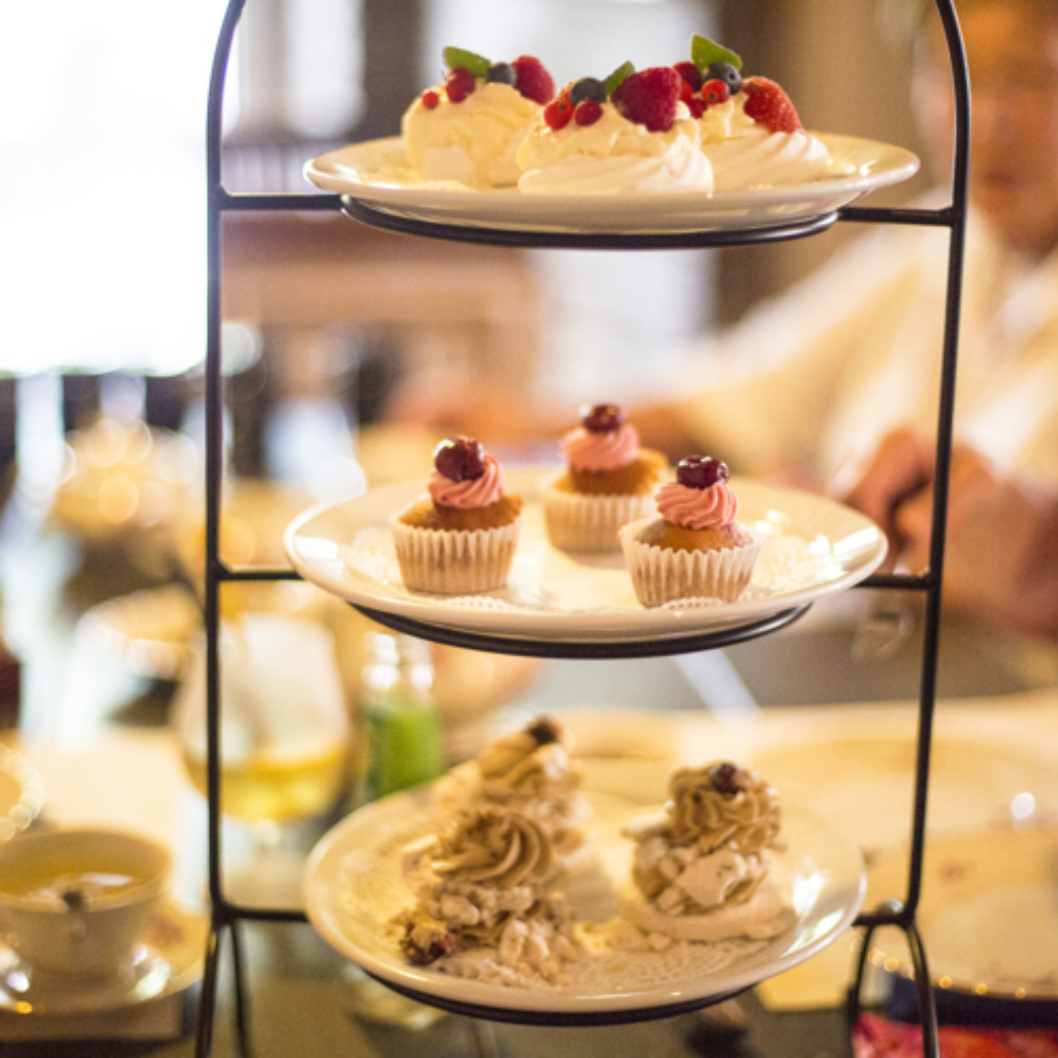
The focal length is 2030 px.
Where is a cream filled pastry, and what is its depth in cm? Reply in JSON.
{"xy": [616, 138], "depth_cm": 71.1}
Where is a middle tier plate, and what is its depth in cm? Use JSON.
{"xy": [587, 578], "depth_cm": 78.9}
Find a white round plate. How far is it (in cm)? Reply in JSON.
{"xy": [606, 210], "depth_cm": 66.8}
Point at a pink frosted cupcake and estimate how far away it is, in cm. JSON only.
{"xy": [460, 523], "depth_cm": 76.4}
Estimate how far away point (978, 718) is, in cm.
117.5
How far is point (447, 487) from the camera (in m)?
0.778
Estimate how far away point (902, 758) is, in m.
1.103
